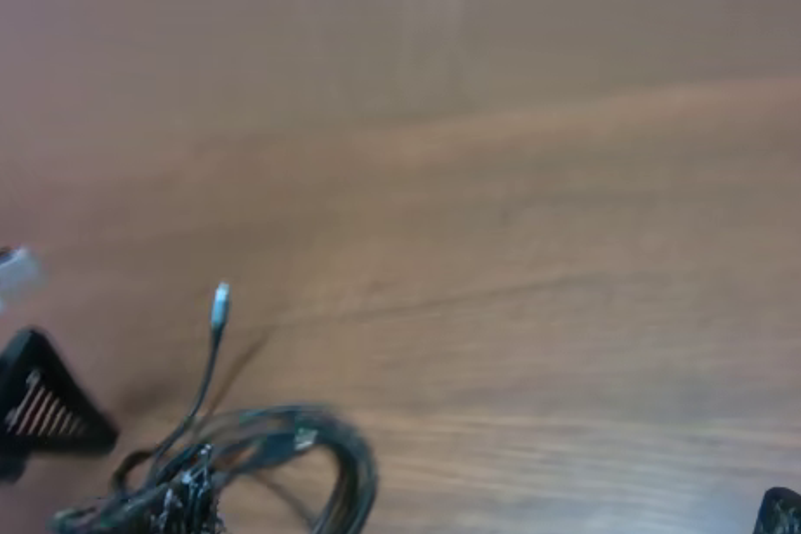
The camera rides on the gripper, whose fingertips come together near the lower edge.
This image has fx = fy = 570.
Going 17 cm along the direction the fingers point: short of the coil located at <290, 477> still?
yes

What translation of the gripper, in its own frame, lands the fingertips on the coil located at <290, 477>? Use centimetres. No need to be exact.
left 13 cm / down 19 cm / forward 22 cm

